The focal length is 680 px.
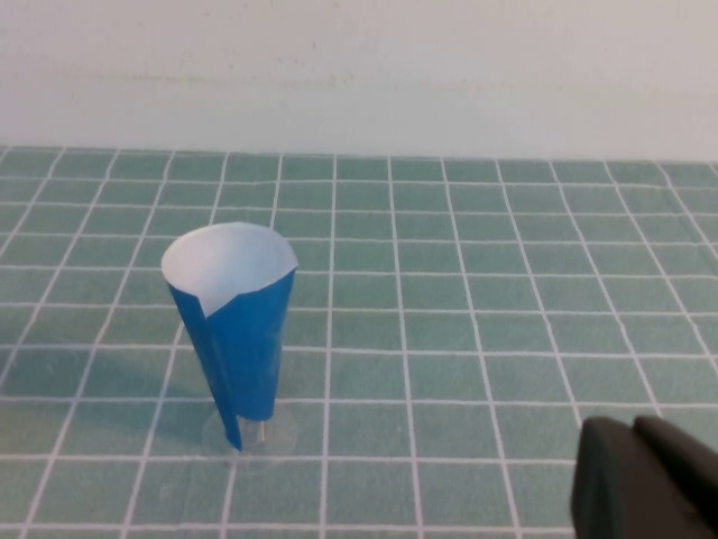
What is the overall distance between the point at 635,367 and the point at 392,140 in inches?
12.02

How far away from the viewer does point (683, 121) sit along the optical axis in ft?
2.091

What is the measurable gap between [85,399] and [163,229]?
0.174 meters

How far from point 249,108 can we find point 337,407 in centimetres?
32.0

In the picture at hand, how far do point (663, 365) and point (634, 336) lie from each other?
29mm

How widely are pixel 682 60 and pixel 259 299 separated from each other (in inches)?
19.34

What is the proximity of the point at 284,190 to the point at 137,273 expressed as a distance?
0.154 meters

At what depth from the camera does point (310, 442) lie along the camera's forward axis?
38.8cm

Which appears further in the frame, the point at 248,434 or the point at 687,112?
the point at 687,112

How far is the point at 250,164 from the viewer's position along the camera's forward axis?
620mm

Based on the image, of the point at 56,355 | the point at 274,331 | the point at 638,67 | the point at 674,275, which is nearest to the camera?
the point at 274,331

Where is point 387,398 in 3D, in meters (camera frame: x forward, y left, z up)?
(0.417, -0.023, -0.073)

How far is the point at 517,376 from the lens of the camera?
0.437 meters

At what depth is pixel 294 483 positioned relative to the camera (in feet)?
1.206

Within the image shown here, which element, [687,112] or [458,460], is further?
[687,112]

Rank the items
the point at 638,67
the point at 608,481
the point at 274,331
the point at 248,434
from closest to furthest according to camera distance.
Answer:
1. the point at 608,481
2. the point at 274,331
3. the point at 248,434
4. the point at 638,67

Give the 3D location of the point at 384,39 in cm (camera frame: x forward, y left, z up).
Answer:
(57.9, -2.8, 20.3)

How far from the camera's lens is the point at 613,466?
94mm

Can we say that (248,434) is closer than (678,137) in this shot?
Yes

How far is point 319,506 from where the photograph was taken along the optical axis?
0.358m

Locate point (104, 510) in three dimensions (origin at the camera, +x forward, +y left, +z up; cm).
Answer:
(35.0, 12.6, -11.9)

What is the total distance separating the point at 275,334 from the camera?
326 mm

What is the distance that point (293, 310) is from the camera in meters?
0.472
